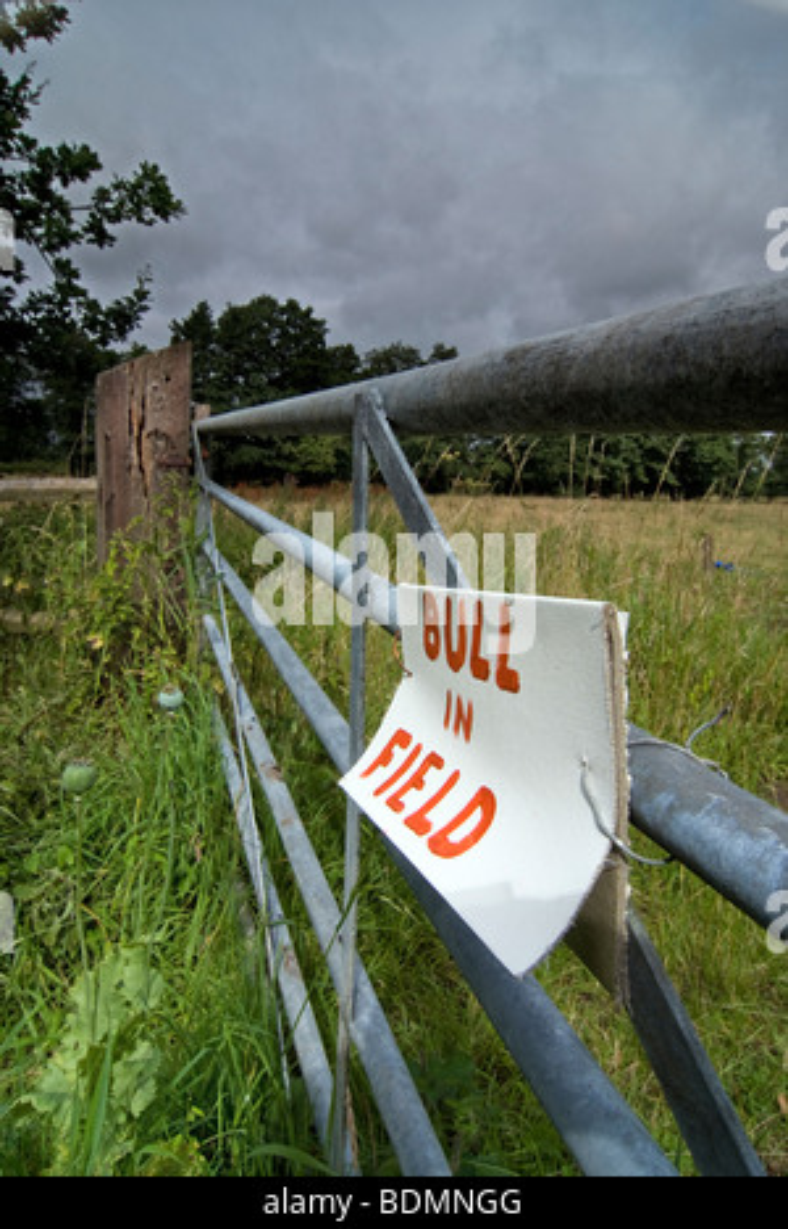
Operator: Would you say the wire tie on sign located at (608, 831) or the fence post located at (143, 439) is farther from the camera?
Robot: The fence post.
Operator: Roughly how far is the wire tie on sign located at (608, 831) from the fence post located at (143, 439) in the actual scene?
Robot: 2.58 m or so.
